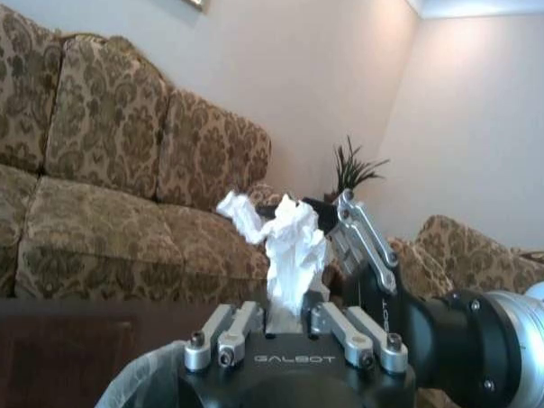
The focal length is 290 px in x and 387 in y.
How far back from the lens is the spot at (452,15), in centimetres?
approximately 288.3 cm

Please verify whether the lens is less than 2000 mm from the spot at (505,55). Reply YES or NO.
NO

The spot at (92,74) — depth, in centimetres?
approximately 150.4 cm

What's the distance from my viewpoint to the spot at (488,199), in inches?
approximately 97.2 in

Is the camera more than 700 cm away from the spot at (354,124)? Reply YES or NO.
NO

